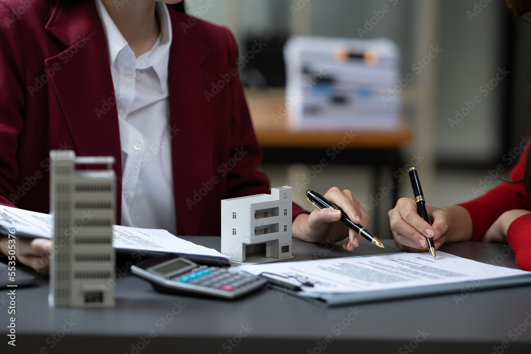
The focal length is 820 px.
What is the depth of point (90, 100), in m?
1.308
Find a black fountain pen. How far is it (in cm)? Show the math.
Location: (421, 203)
Opposite edges: (411, 167), (434, 258)
Apparent span = sqrt((434 - 411)^2 + (258 - 167)^2) = 94 px
Physical span: about 13.5 cm
Depth = focal length * physical span / apparent span = 820 * 13.5 / 94 = 117.8 cm
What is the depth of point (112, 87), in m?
1.324
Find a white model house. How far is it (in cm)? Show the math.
Location: (81, 231)
Opposite edges: (81, 157), (82, 306)
Apparent span = sqrt((82 - 81)^2 + (306 - 157)^2) = 149 px
Physical span: about 16.0 cm
Depth = focal length * physical span / apparent span = 820 * 16.0 / 149 = 88.1 cm
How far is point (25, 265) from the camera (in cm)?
101.3
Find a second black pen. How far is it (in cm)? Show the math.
Location: (344, 217)
Opposite edges: (306, 191), (384, 247)
Apparent span = sqrt((384 - 306)^2 + (247 - 191)^2) = 96 px
Physical span: about 13.6 cm
Depth = focal length * physical span / apparent span = 820 * 13.6 / 96 = 116.2 cm
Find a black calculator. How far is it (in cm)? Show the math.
Location: (196, 277)
Opposite edges: (131, 269), (264, 285)
Apparent span = sqrt((264 - 131)^2 + (285 - 269)^2) = 134 px
Physical span: about 15.6 cm
Depth = focal length * physical span / apparent span = 820 * 15.6 / 134 = 95.5 cm
